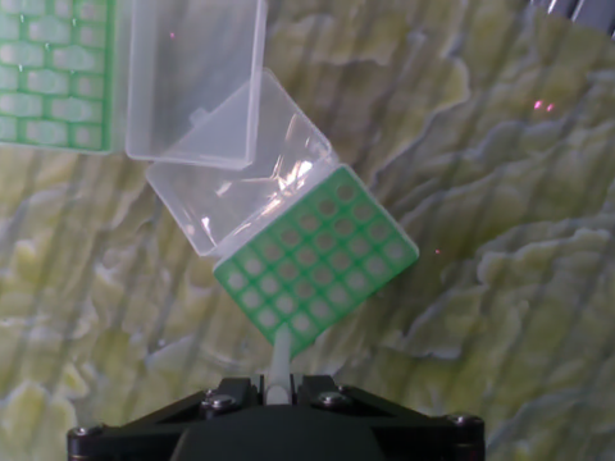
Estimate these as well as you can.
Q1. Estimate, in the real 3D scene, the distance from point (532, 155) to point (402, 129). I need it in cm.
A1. I'd say 12 cm.

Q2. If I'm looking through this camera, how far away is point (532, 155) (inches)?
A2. Depth: 21 in.

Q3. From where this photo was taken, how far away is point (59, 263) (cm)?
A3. I'd say 55 cm.

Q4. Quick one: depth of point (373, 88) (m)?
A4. Roughly 0.52 m from the viewpoint.

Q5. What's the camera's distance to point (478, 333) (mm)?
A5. I'd estimate 554 mm.

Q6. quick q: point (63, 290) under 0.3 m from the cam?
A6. no

